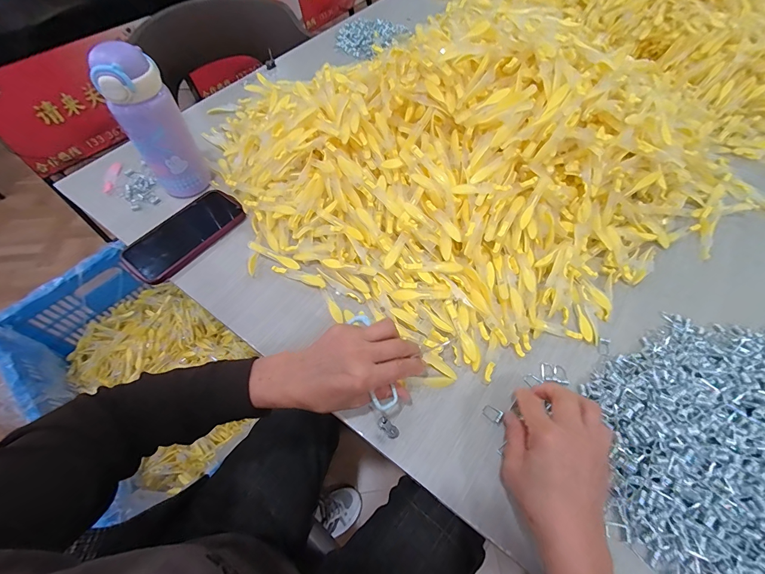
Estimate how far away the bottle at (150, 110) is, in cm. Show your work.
Edge pixels: (104, 42), (201, 194)
Physical size across the line of sight ≈ 24.7 cm
Size in pixels = √((201 − 104)² + (194 − 42)²) = 180 px
Focal length ≈ 340 px
Distance = focal length × physical size ÷ size in pixels = 340 × 24.7 ÷ 180 = 46.7 cm
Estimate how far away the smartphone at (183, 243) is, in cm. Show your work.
Edge pixels: (131, 273), (236, 200)
Physical size across the line of sight ≈ 18.7 cm
Size in pixels = √((236 − 131)² + (273 − 200)²) = 128 px
Distance = focal length × physical size ÷ size in pixels = 340 × 18.7 ÷ 128 = 49.7 cm
